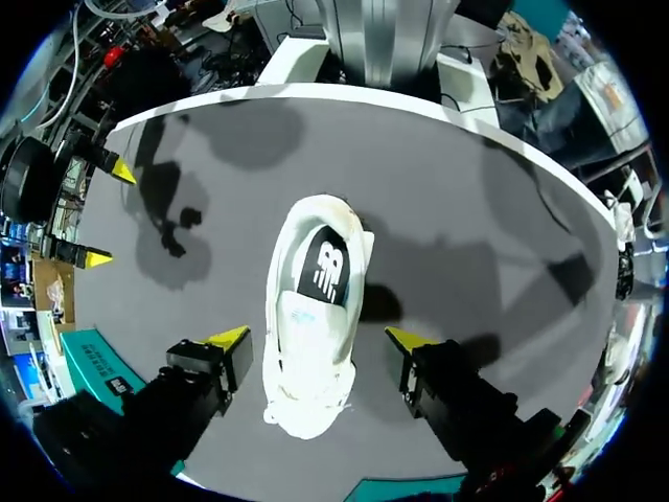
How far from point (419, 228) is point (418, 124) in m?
0.16

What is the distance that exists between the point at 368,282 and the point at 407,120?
9.52 inches

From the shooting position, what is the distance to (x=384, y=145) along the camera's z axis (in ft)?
0.90

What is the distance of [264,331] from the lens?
0.27m

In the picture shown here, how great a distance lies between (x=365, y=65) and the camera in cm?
43.9

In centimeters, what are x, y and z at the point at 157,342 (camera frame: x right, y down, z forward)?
(-31.5, 17.6, 29.9)

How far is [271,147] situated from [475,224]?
30.7 centimetres

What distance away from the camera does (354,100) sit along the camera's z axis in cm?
29.1

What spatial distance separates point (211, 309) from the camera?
0.939ft

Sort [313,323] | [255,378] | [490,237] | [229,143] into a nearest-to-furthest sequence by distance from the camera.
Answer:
1. [313,323]
2. [490,237]
3. [255,378]
4. [229,143]

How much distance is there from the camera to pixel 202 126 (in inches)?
12.87

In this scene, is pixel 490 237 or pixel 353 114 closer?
pixel 490 237

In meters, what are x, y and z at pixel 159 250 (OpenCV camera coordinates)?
(-0.293, 0.003, 0.312)

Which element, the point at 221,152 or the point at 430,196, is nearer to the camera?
the point at 430,196

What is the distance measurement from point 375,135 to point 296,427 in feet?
1.27

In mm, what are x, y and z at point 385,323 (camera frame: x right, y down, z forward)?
(73, 91, 253)

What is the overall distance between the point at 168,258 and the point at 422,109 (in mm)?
484

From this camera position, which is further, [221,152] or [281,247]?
[221,152]

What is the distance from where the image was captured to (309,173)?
28.4 centimetres

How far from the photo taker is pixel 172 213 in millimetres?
313

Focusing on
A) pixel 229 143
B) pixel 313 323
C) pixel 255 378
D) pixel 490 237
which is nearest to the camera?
pixel 313 323

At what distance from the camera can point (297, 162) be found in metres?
0.29

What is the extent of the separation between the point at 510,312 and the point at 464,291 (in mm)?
96
